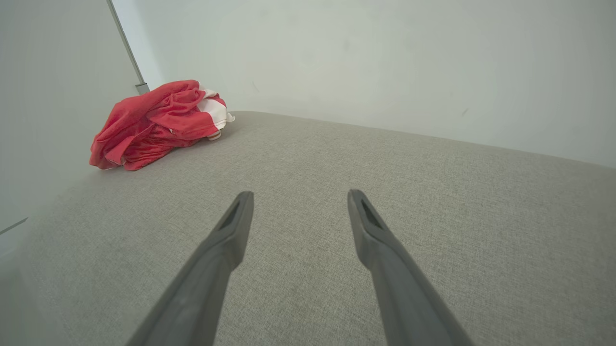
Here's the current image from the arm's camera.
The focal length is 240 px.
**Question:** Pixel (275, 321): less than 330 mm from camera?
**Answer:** yes

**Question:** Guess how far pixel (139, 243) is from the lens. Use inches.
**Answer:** about 10.2 in

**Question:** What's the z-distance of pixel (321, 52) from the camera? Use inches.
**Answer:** about 23.8 in

